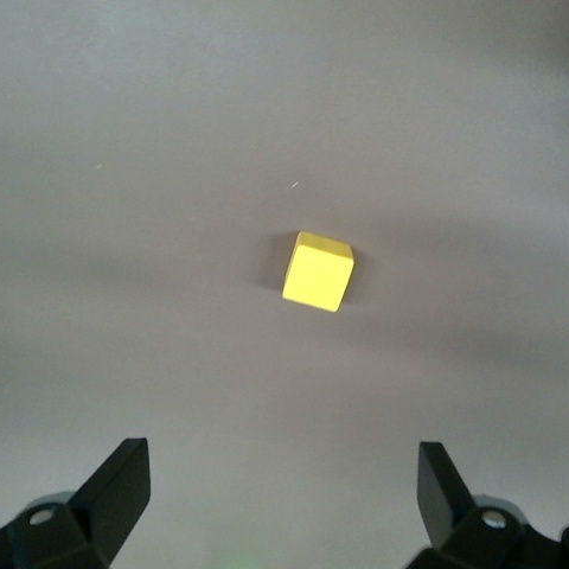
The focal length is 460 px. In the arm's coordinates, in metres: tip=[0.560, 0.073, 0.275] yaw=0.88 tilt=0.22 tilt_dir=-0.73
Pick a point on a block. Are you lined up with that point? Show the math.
Block: pixel (319, 270)
Spot straight below the gripper: (304, 267)
Gap right in the image ≈ 0.012 m
Gap up in the image ≈ -0.004 m
Image right, in the arm's axes = (cos(yaw), sin(yaw)) = (cos(0.88), sin(0.88)) = (0.637, 0.771)
Image up, in the arm's axes = (-sin(yaw), cos(yaw)) = (-0.771, 0.637)
Move = gap right × image right + gap up × image up = 0.012 × (0.637, 0.771) + (-0.004) × (-0.771, 0.637) = (0.011, 0.007) m
Target = tip + move = (0.560, 0.073) + (0.011, 0.007) = (0.571, 0.080) m
Distance to move = √(0.011² + 0.007²) = 0.013 m
Lined up (within 0.02 m)? 0.013 < 0.02, so yes
